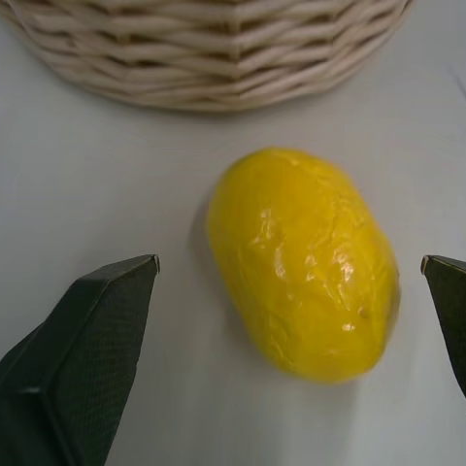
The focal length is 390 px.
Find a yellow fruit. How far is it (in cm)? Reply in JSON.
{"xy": [304, 256], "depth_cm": 9.5}
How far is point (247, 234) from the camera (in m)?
0.098
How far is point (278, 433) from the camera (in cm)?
11.6
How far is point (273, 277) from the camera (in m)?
0.095
